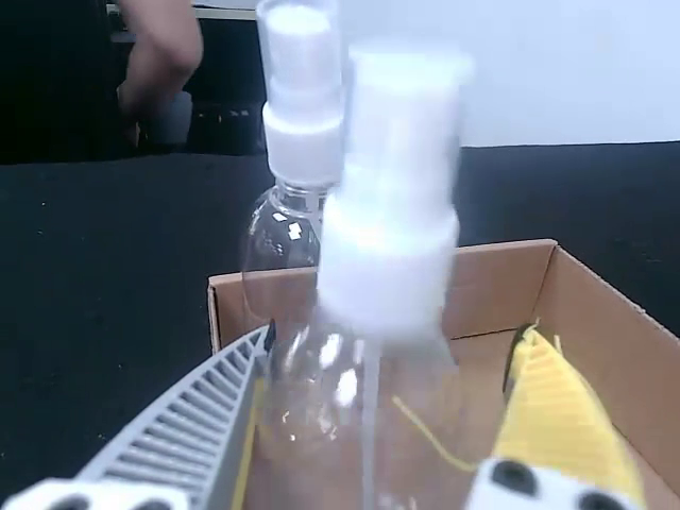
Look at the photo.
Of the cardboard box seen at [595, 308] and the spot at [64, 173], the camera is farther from the spot at [64, 173].
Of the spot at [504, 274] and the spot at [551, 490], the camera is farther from the spot at [504, 274].
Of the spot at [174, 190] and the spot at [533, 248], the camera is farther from the spot at [174, 190].
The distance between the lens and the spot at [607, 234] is 37.8 cm.
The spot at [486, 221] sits 37.6 cm from the camera.
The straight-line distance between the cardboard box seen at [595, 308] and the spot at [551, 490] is 15.9 cm.
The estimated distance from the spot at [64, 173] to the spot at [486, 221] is 33.1 cm.
